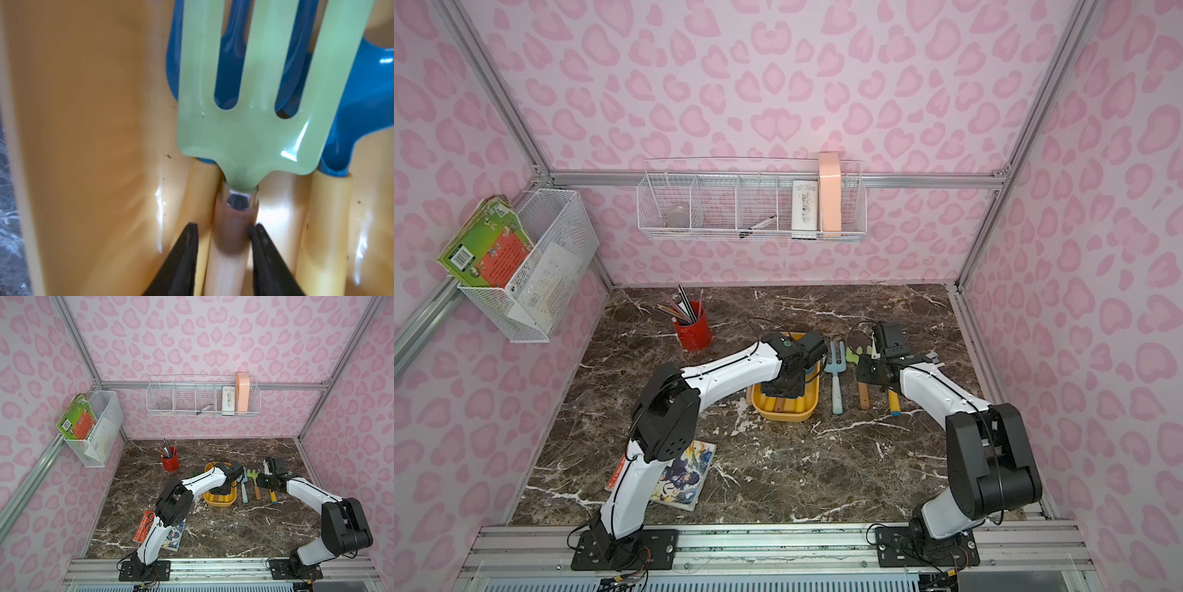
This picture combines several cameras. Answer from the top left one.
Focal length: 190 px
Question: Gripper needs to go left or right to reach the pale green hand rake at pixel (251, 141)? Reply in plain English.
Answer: The side of the gripper that the pale green hand rake at pixel (251, 141) is on is the right.

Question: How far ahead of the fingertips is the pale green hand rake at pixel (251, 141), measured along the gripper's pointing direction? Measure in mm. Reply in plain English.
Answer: The approach-axis offset between the TCP and the pale green hand rake at pixel (251, 141) is 16 mm.

